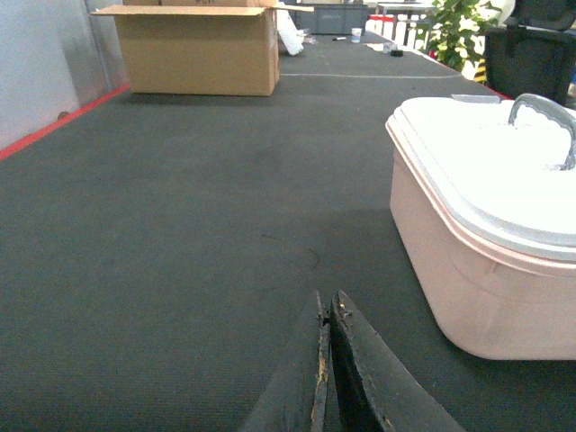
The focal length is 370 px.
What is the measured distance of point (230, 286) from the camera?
418 mm

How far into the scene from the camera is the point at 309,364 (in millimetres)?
71

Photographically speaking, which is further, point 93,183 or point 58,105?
point 58,105

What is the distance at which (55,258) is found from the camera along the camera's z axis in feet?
1.512

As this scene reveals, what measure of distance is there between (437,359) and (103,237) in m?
0.443

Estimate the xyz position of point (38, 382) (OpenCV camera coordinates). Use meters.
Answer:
(-0.227, 0.142, 0.322)

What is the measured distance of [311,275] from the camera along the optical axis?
435 millimetres

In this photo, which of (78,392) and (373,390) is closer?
(373,390)

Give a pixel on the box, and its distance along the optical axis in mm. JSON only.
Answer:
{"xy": [468, 261], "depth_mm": 277}

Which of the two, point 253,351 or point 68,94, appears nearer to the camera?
point 253,351

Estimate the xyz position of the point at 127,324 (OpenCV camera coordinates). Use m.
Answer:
(-0.171, 0.104, 0.372)

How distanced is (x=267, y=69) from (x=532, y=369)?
1.020 metres

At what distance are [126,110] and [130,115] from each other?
0.058 m

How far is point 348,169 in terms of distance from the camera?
2.267 ft

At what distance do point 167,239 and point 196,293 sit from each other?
0.122 m

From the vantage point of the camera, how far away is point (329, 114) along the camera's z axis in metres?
0.987

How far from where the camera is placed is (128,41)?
1.064 meters

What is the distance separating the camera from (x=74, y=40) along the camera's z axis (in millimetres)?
1020
